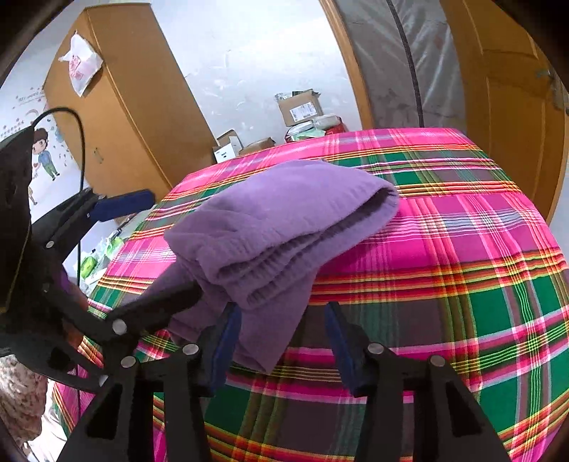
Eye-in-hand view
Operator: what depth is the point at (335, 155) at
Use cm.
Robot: Maybe 34.7 centimetres.
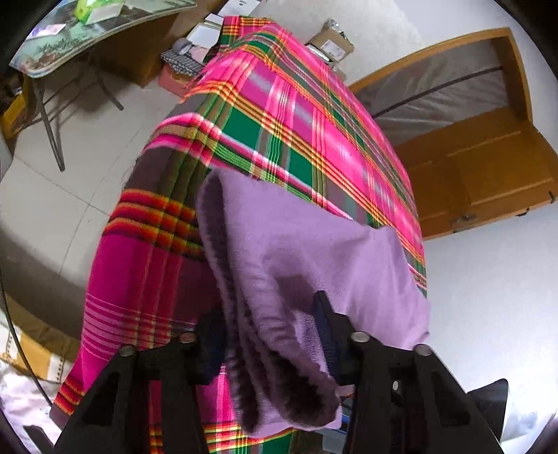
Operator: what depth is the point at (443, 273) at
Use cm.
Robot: Maybe 101.3 centimetres.
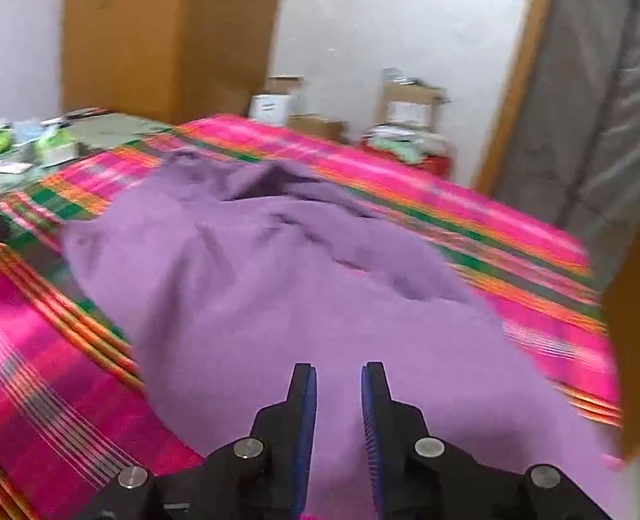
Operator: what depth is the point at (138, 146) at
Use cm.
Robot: Maybe 57.2 centimetres.
